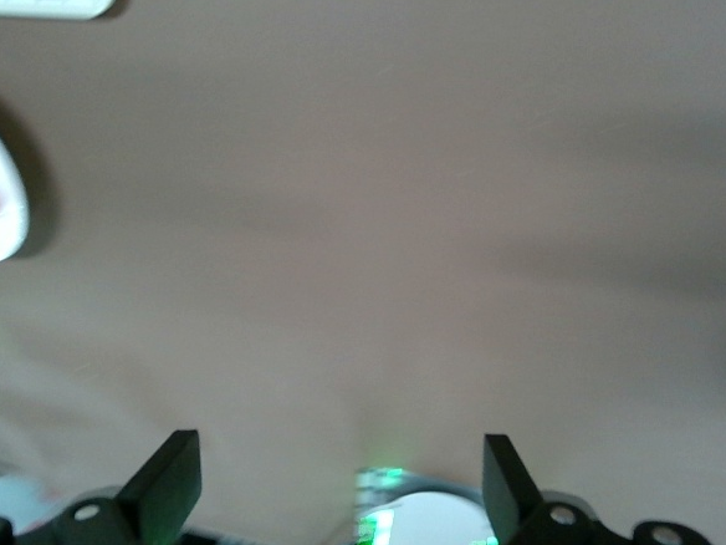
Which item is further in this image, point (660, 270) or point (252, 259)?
point (252, 259)

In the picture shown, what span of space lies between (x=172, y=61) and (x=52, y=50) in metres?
0.120

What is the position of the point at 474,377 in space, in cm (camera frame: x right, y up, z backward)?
(12.0, -11.3, -51.4)

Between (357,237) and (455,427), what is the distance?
261 millimetres

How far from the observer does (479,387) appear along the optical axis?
0.520m

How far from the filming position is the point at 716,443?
0.482 metres

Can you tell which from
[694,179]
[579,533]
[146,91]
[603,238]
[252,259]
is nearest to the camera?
[579,533]

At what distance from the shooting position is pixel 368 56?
378 mm

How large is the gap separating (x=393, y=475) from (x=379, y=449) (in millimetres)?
49

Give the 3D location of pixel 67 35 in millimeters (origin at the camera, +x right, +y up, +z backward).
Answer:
(-262, 211, -430)

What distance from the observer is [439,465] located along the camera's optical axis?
598 millimetres

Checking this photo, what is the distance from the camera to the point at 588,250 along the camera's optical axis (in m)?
0.414

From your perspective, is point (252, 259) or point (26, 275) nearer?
point (252, 259)

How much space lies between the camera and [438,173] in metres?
0.412

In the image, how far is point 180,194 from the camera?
48.7 cm

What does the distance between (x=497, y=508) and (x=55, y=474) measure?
0.954 metres

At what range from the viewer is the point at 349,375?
0.557 meters

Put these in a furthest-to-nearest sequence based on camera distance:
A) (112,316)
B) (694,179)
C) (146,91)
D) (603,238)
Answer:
1. (112,316)
2. (146,91)
3. (603,238)
4. (694,179)

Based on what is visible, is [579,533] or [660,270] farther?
[660,270]

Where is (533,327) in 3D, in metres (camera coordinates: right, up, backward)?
(0.168, -0.054, -0.466)

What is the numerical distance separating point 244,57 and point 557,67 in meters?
0.251

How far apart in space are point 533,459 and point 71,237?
59.0 centimetres

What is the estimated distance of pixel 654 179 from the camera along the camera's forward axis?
37.2 centimetres
